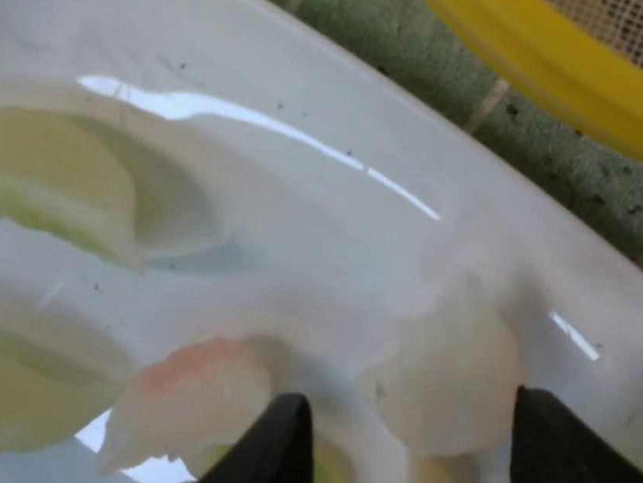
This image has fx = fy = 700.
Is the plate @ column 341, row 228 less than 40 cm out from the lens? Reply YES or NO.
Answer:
YES
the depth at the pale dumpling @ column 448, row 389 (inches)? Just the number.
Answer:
6.2
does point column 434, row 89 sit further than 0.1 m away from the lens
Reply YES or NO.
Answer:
YES
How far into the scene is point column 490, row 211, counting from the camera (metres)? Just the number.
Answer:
0.142
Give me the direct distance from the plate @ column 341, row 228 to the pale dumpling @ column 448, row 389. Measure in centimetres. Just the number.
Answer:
4.5
